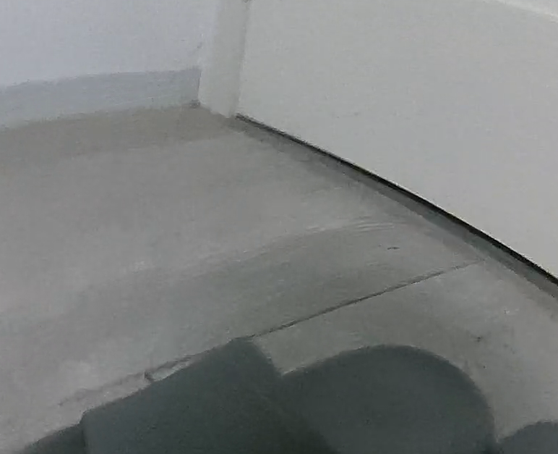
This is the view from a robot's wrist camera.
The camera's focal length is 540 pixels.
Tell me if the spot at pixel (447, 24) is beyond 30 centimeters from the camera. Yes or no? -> yes
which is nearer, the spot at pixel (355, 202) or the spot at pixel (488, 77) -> the spot at pixel (488, 77)
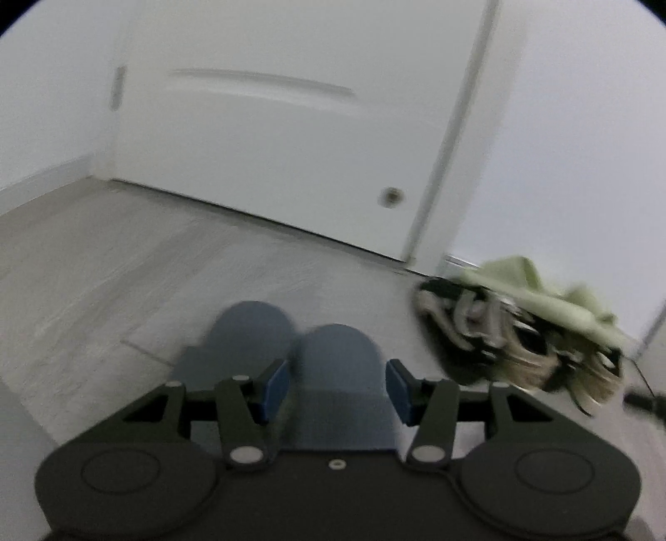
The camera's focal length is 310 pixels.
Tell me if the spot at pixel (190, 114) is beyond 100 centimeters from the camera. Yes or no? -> no
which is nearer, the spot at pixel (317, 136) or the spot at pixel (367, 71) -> the spot at pixel (367, 71)
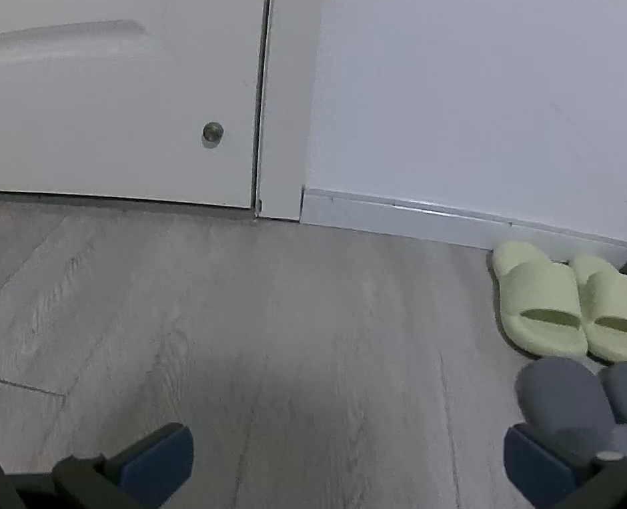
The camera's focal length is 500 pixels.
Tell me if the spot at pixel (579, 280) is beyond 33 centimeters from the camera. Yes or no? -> yes
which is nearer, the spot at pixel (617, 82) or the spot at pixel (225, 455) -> the spot at pixel (225, 455)
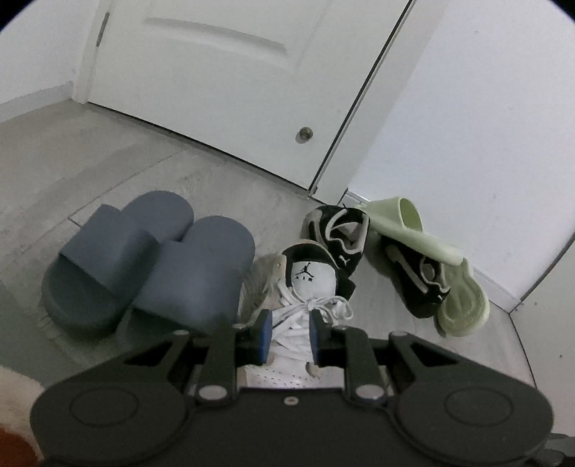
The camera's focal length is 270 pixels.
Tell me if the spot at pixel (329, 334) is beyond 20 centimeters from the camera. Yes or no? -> no
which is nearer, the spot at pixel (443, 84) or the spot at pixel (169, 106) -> the spot at pixel (443, 84)
